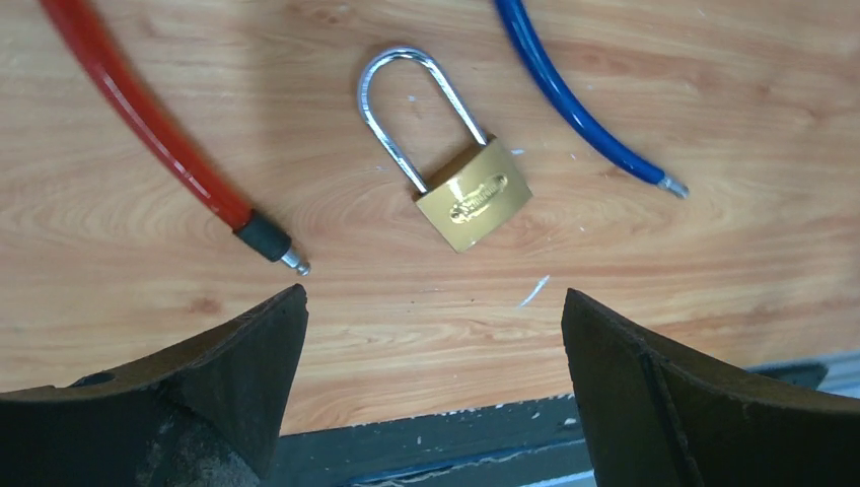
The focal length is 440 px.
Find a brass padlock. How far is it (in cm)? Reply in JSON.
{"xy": [470, 205], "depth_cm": 25.3}
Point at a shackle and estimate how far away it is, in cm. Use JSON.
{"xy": [399, 53], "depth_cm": 20.8}
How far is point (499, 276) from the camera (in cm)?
29.6
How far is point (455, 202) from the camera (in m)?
0.25
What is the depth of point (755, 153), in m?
0.31
